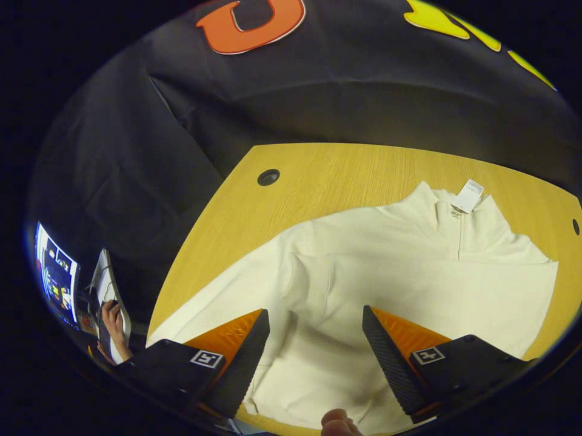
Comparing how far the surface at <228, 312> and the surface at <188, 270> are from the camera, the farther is the surface at <188, 270>.
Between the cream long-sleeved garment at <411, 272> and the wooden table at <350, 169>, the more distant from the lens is the wooden table.
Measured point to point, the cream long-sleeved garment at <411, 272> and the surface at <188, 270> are 16 in apart.
